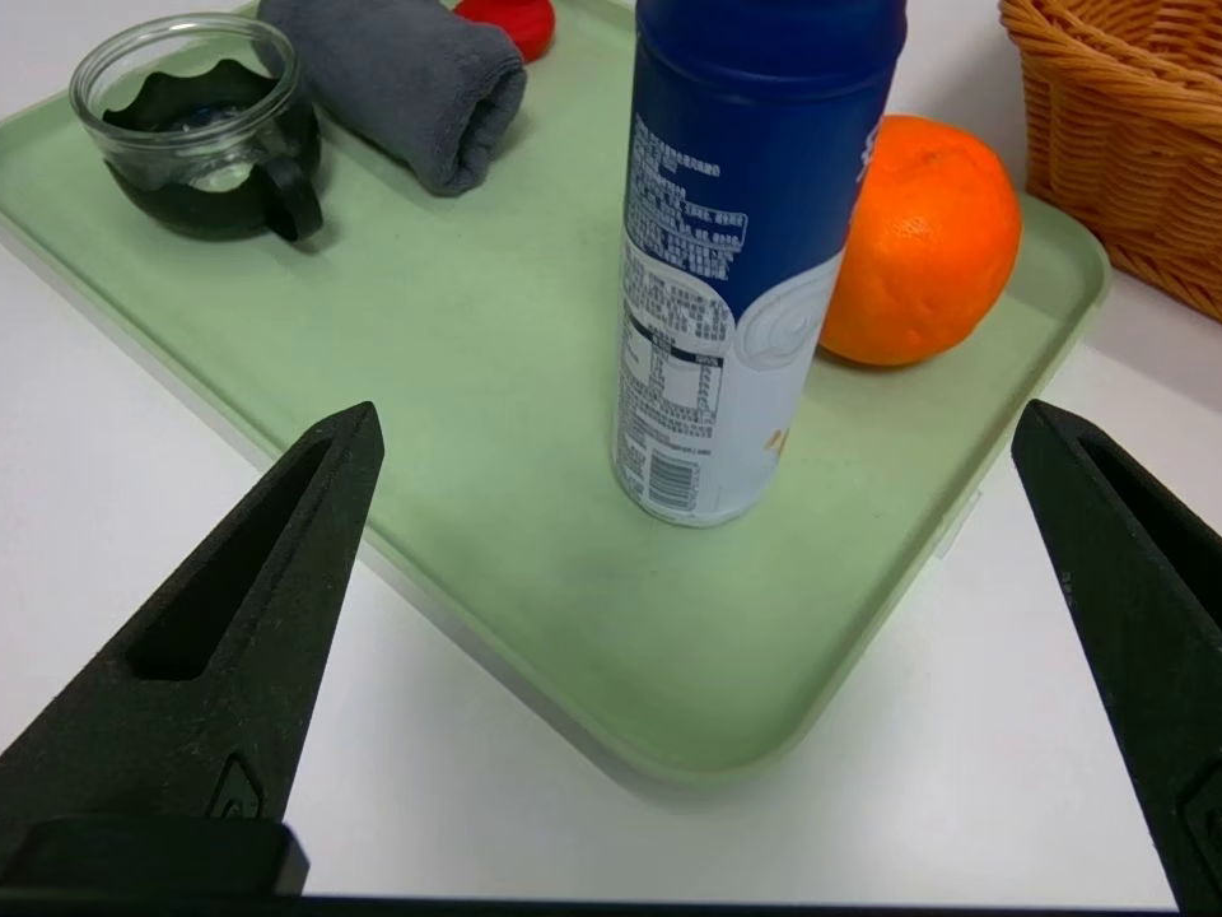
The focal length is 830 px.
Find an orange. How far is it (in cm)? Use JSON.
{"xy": [923, 242], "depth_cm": 23.3}
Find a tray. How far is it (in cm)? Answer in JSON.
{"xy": [465, 331], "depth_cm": 29.2}
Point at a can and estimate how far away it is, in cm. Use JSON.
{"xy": [738, 256], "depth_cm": 15.7}
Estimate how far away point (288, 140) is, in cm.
29.3
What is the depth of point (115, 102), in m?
0.297
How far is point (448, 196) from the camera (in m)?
0.330
